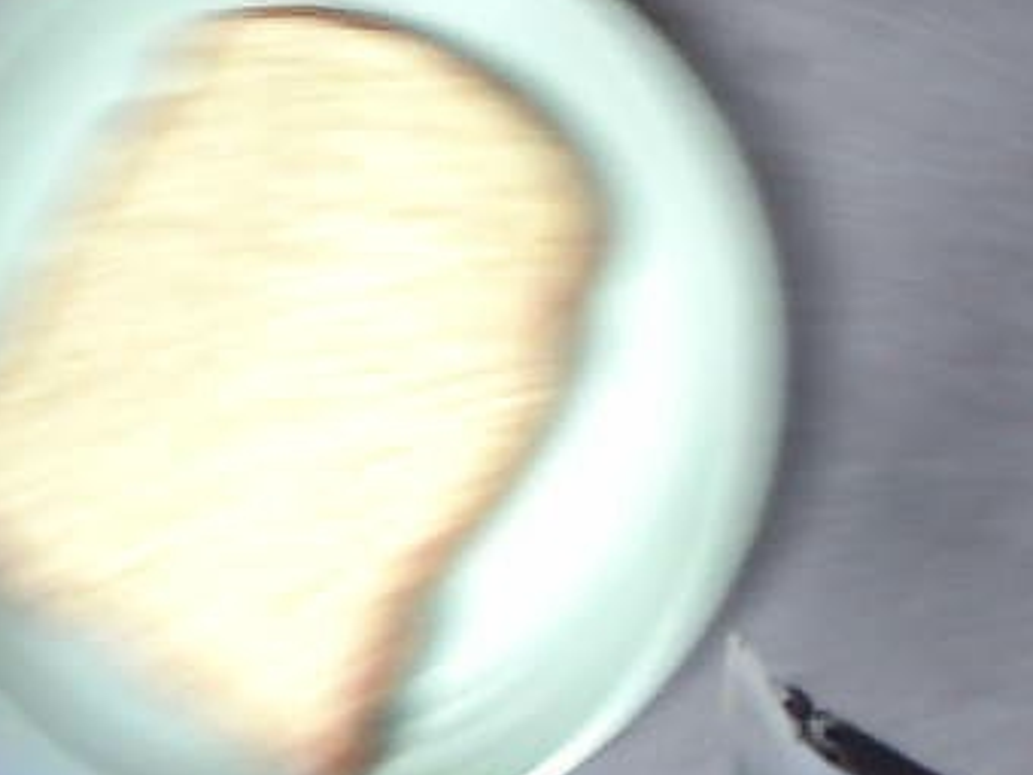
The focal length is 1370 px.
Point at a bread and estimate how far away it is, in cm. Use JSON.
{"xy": [271, 372], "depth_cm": 27.9}
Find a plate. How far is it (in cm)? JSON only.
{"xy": [597, 575], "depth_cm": 27.1}
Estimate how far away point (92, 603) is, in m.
0.29
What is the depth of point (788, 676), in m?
0.26
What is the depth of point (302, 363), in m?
0.28
